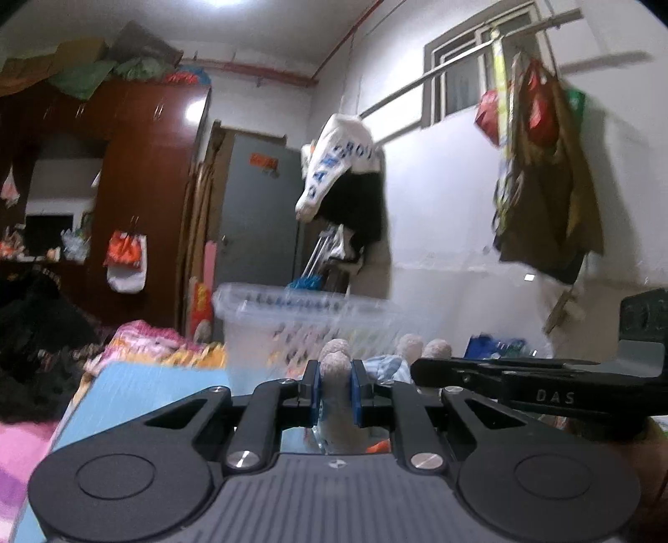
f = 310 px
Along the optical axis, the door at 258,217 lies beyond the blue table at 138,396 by 238 cm.
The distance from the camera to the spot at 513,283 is 88 cm.
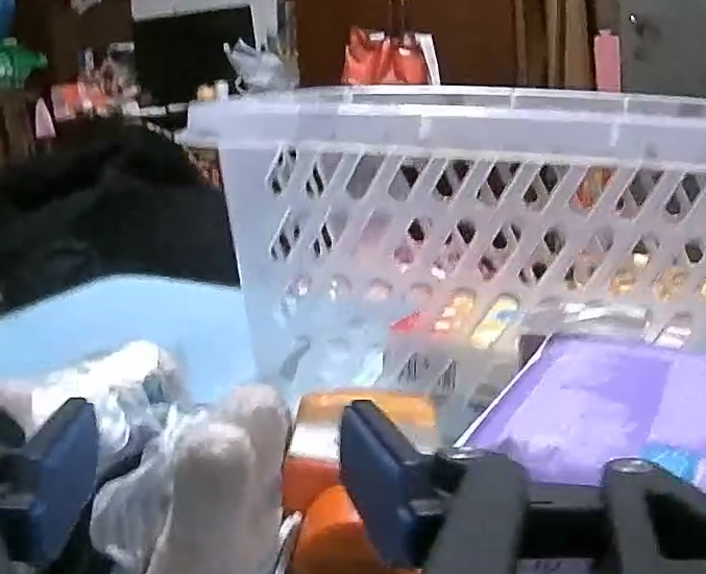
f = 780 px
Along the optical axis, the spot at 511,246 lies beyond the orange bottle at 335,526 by 7 cm.
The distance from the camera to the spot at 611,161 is 24 cm.
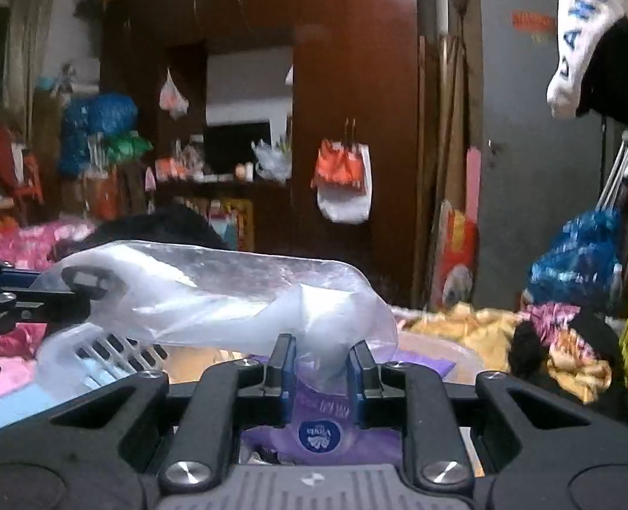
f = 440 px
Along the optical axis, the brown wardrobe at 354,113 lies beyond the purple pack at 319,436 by 212 cm.
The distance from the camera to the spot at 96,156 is 287 cm.
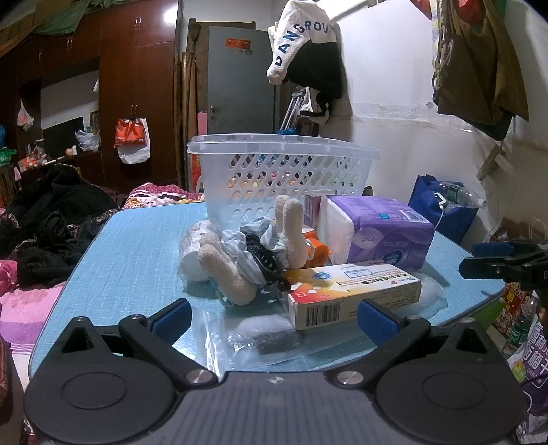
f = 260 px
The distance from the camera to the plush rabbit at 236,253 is 21 cm.
